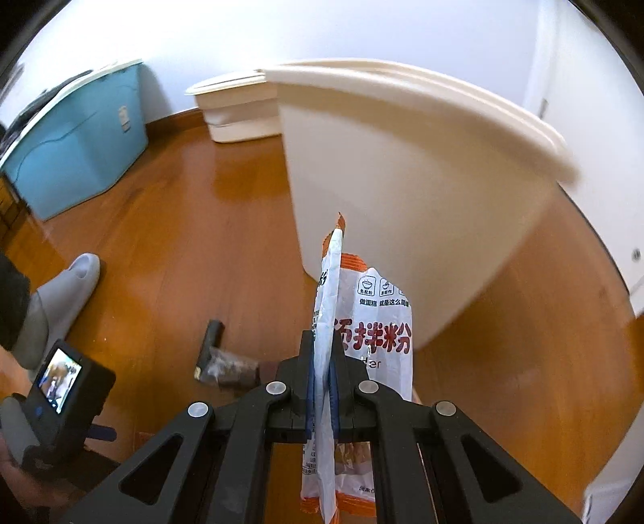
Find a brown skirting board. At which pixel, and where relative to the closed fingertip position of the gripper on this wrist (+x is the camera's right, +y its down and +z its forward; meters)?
(176, 117), offset (-0.555, -0.647, 0.564)

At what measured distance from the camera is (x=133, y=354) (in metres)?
0.261

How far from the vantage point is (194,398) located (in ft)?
0.776

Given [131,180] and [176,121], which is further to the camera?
[176,121]

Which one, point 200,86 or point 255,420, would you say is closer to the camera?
point 255,420

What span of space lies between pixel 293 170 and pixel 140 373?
314 mm

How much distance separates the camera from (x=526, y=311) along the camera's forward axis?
290 mm

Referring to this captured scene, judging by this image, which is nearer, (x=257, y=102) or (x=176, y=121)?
(x=257, y=102)

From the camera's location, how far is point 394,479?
42mm

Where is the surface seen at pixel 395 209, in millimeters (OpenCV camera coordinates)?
(50, -44, 156)

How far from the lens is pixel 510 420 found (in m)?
0.203

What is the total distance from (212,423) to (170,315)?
29.5cm

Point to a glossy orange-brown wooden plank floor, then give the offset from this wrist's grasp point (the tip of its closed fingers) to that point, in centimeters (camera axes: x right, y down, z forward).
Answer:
(193, 225), offset (-23.2, -12.8, 27.3)

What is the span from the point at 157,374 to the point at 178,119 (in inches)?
36.35

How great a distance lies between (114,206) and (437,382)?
784 mm

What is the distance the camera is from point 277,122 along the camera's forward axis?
57.3 cm

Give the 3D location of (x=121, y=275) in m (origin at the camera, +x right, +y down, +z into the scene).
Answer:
(-0.356, 0.000, 0.339)

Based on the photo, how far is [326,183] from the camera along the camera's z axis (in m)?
0.195

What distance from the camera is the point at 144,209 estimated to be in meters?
0.445
